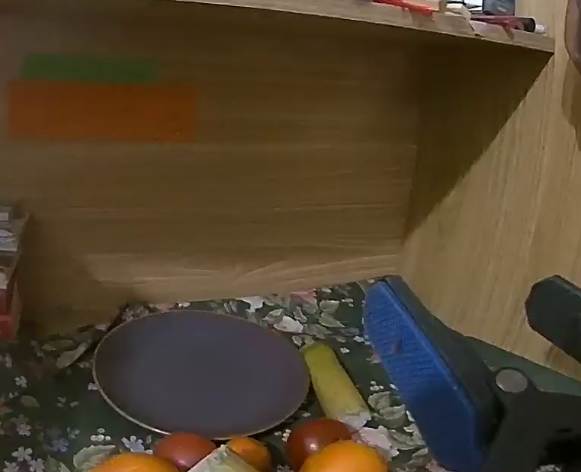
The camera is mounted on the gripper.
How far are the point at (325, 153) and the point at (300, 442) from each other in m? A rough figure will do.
Somewhere around 0.36 m.
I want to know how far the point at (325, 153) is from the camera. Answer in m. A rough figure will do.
0.57 m from the camera.
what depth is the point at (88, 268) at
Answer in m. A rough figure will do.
It's 0.50 m away.
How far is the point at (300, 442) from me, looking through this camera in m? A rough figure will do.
The point at (300, 442) sits about 0.32 m away.
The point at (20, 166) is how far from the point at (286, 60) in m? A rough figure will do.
The distance is about 0.32 m.
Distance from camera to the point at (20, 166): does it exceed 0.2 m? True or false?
True
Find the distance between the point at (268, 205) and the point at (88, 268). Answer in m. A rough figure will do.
About 0.22 m.
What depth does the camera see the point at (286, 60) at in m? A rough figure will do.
Approximately 0.51 m.
